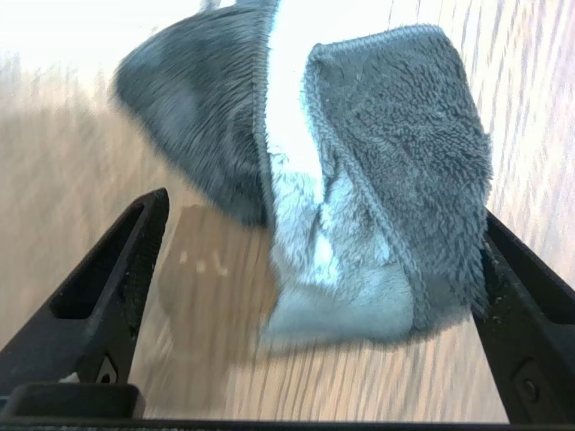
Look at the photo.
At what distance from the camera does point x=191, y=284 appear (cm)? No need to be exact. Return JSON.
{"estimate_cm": 24}
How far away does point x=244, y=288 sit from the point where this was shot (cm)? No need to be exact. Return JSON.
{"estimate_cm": 24}
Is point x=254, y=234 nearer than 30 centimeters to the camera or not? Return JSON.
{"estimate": true}
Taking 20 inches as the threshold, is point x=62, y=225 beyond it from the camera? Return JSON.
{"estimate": false}
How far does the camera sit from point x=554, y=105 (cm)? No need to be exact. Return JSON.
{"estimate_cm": 24}
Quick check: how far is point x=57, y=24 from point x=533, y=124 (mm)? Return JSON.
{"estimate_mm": 283}
